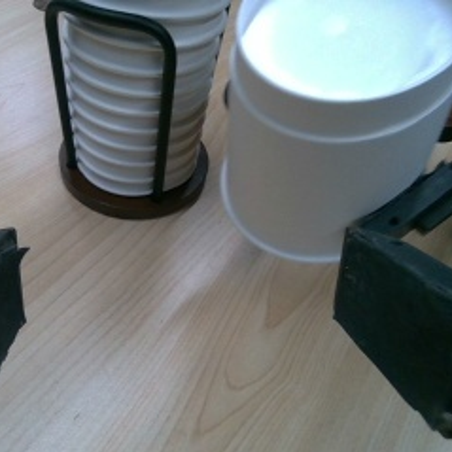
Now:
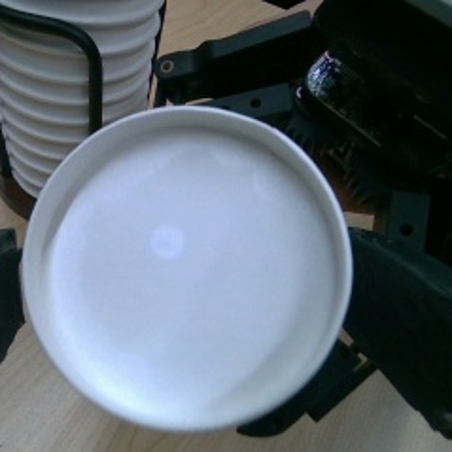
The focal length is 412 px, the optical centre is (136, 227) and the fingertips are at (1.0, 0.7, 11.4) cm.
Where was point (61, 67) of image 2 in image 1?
[136, 60]
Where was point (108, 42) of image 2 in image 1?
[181, 36]
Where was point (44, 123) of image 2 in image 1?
[115, 115]
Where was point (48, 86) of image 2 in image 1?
[121, 79]
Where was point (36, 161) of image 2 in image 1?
[104, 152]
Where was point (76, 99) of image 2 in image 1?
[148, 91]
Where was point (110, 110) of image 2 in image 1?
[179, 103]
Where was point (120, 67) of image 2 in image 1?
[190, 60]
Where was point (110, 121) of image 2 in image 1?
[179, 112]
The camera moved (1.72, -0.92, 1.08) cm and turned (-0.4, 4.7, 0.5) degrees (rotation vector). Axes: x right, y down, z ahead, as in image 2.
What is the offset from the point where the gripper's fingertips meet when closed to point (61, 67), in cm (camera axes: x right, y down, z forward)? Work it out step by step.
In image 1: (136, 60)
Lens distortion: small
Without the rotation = (136, 60) rotated by (0.4, -4.7, -0.5) degrees = (101, 56)
Shift in x = 101 - 61 = 40 px
Pixels from centre = 101 - 136 = -35 px
Depth = (focal length * move right - pixels from centre * move ahead) / shift = (412 * 1.72 - (-35) * 1.08) / 40 = (708.64 - (-37.8)) / 40 = 746.44 / 40 = 18.7 cm
Right of the camera = (x - centre x) * depth / focal length = (61 - 136) * 18.7 / 412 = -3.4 cm
Down from the camera = (y - centre y) * depth / focal length = (67 - 227) * 18.7 / 412 = -7.3 cm
Offset = (right, down, depth) - fingertips = (-3.4, -7.3, 18.7) - (1.0, 0.7, 11.4) = (-4.4, -8.0, 7.3) cm
Between the fingers? no
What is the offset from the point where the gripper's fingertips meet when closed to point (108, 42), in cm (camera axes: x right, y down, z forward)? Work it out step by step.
In image 1: (181, 36)
Lens distortion: small
Without the rotation = (181, 36) rotated by (0.4, -4.7, -0.5) degrees = (145, 33)
Shift in x = 145 - 108 = 37 px
Pixels from centre = 145 - 136 = 9 px
Depth = (focal length * move right - pixels from centre * move ahead) / shift = (412 * 1.72 - 9 * 1.08) / 37 = (708.64 - 9.72) / 37 = 698.92 / 37 = 18.9 cm
Right of the camera = (x - centre x) * depth / focal length = (108 - 136) * 18.9 / 412 = -1.3 cm
Down from the camera = (y - centre y) * depth / focal length = (42 - 227) * 18.9 / 412 = -8.5 cm
Offset = (right, down, depth) - fingertips = (-1.3, -8.5, 18.9) - (1.0, 0.7, 11.4) = (-2.3, -9.2, 7.5) cm
Between the fingers? no
